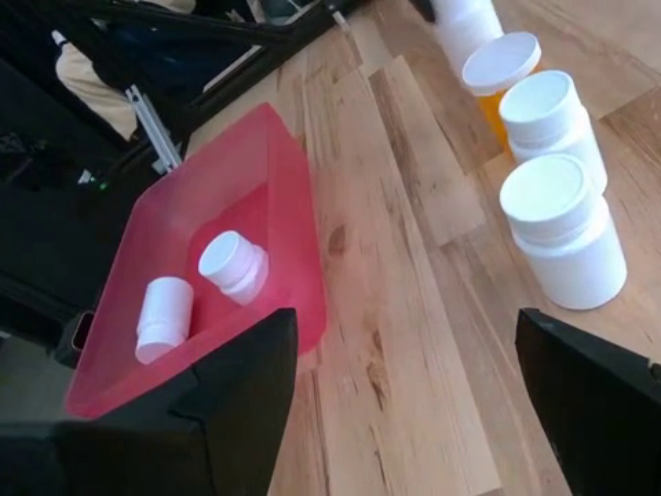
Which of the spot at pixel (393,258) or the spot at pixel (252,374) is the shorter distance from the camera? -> When the spot at pixel (393,258) and the spot at pixel (252,374) are compared by distance to the camera, the closer is the spot at pixel (252,374).
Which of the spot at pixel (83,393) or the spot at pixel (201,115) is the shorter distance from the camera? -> When the spot at pixel (83,393) and the spot at pixel (201,115) are compared by distance to the camera, the closer is the spot at pixel (83,393).
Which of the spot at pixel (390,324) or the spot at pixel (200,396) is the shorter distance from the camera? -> When the spot at pixel (390,324) and the spot at pixel (200,396) are compared by distance to the camera, the closer is the spot at pixel (200,396).
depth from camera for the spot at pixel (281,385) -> The range from the camera to the spot at pixel (281,385) is 9.2cm.
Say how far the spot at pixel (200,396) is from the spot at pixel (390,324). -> The spot at pixel (200,396) and the spot at pixel (390,324) are 21.6cm apart.
